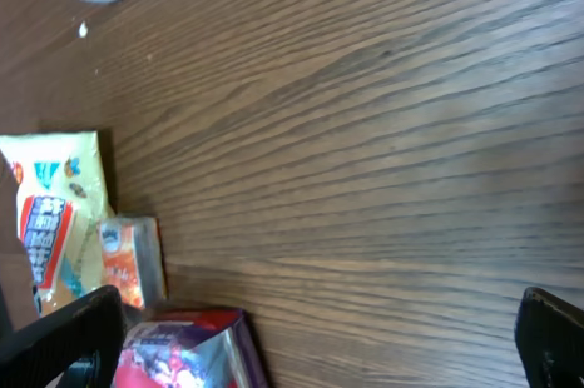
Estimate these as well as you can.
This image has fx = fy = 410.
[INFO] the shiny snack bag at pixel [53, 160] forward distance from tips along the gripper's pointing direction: 24.5 cm
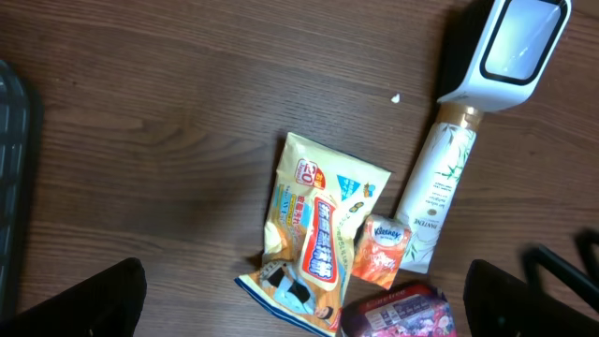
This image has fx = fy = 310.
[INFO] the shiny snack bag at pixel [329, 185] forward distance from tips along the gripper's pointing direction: 21.0 cm
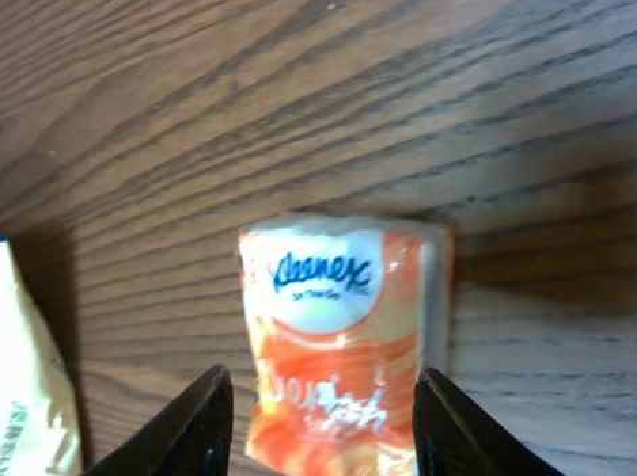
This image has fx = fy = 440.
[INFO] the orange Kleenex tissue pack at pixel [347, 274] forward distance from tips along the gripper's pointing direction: 1.7 cm
